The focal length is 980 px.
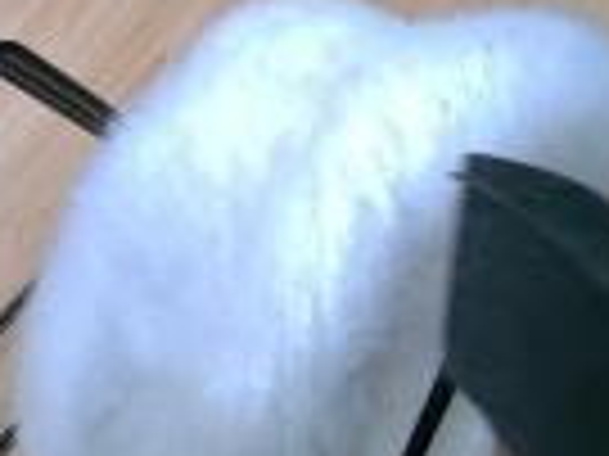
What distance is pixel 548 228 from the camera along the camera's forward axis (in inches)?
3.55

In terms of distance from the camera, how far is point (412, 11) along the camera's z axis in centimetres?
43.2

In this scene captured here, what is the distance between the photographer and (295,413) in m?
0.128

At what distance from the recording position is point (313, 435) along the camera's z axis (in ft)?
0.425

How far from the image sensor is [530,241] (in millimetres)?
92

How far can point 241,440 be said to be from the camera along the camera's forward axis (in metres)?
0.127

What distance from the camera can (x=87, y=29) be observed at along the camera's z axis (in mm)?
425

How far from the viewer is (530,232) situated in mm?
92

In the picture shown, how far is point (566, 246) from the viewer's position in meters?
0.088
